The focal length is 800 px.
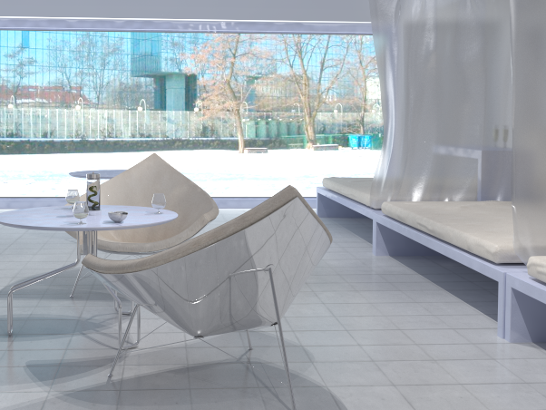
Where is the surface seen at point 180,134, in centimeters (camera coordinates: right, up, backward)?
(-118, 89, -1013)

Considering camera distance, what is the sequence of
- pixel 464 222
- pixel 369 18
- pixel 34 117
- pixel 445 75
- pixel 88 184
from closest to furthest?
pixel 88 184 < pixel 464 222 < pixel 445 75 < pixel 369 18 < pixel 34 117

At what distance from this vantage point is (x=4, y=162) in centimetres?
987

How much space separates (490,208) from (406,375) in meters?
2.40

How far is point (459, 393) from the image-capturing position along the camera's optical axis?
2.97 metres

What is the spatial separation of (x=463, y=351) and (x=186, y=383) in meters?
1.22

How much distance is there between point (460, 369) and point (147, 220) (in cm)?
140

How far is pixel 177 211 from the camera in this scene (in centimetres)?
472

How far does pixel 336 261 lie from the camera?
5564mm

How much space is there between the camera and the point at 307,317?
13.2ft

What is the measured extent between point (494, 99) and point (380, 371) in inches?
128

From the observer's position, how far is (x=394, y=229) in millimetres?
5330

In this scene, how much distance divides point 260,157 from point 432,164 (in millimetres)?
4667

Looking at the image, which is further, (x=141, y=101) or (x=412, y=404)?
(x=141, y=101)

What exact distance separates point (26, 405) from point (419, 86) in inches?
154

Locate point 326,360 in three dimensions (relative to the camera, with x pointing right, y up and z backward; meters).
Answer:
(0.21, -0.63, -3.32)

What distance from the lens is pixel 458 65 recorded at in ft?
19.1

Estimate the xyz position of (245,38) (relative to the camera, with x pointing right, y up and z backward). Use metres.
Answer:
(-0.35, 2.11, -10.11)

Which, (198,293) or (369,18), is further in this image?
(369,18)

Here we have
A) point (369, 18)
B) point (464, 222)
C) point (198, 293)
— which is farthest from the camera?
point (369, 18)

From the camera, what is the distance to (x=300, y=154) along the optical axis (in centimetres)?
1037

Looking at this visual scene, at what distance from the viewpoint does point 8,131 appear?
983 cm

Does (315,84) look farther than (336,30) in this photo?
Yes
